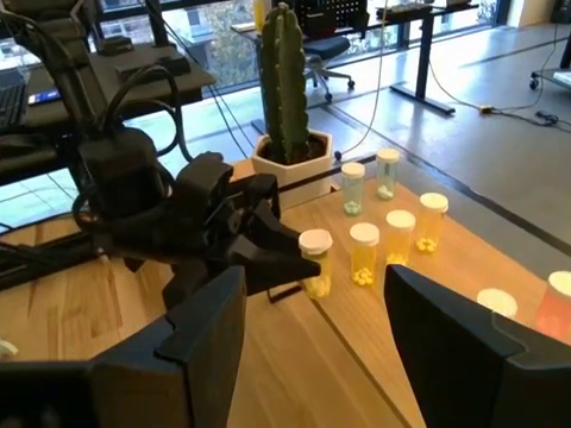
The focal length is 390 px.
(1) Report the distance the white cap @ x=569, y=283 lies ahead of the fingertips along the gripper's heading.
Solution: Roughly 146 mm
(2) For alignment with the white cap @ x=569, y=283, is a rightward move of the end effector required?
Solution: Yes
